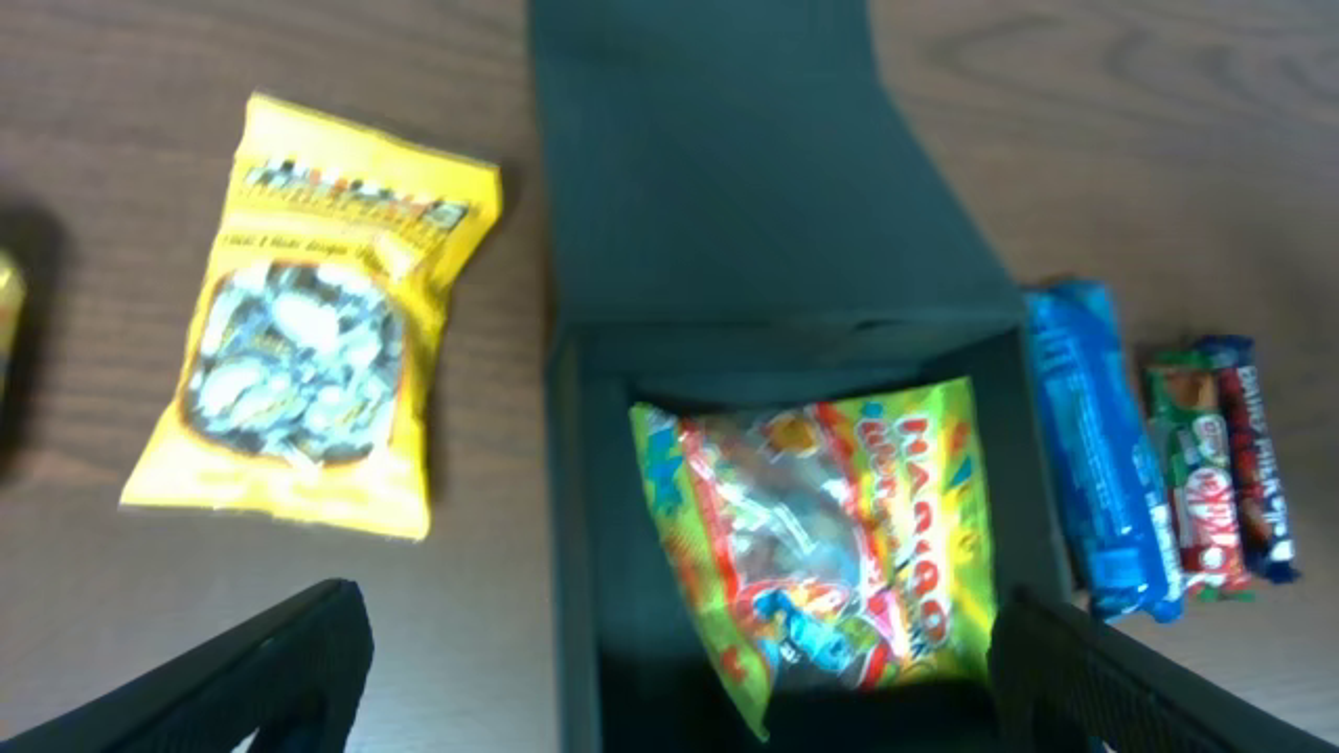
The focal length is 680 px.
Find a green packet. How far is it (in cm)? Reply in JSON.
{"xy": [816, 500], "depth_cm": 30.3}
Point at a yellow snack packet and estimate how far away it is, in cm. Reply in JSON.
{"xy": [360, 210], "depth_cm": 26.7}
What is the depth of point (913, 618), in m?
0.31
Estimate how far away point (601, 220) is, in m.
0.27
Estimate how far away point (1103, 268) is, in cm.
41.2
